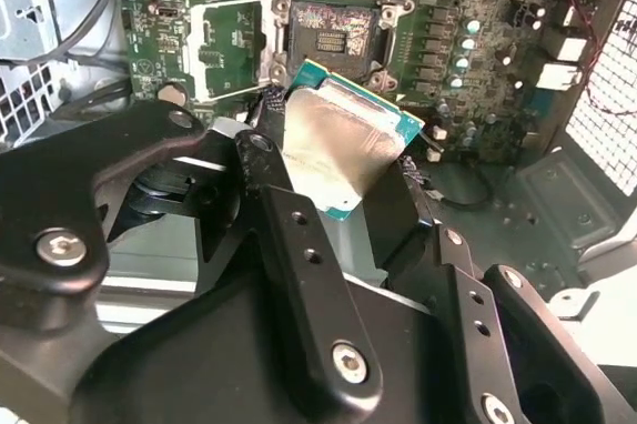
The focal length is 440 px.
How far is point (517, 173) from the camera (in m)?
0.31
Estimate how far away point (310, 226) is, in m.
0.09
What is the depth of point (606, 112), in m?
0.26
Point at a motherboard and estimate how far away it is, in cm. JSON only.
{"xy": [431, 8], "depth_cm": 29.0}
